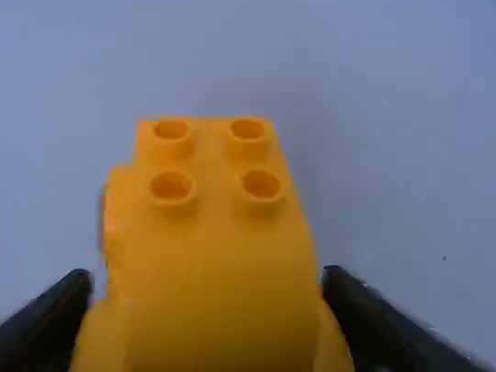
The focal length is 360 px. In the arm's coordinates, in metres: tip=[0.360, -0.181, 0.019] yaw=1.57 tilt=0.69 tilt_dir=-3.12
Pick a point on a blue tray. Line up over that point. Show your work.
Blue tray: at (357, 38)
Spot straight below the gripper: (212, 270)
Gap right in the picture ~ 0.071 m
Gap up in the picture ~ 0.106 m
Picture right, in the arm's axes = (cos(yaw), sin(yaw)) = (cos(1.57), sin(1.57)) = (0.001, 1.000)
Picture up, in the arm's axes = (-sin(yaw), cos(yaw)) = (-1.000, 0.001)
Move = gap right * picture right + gap up * picture up = 0.071 * (0.001, 1.000) + 0.106 * (-1.000, 0.001) = (-0.106, 0.071) m
Target = tip + move = (0.360, -0.181) + (-0.106, 0.071) = (0.254, -0.110) m
Length of the move = sqrt((-0.106)**2 + 0.071**2) = 0.128 m
Lined up before the move (within 0.02 m)? 0.128 >= 0.02, so no
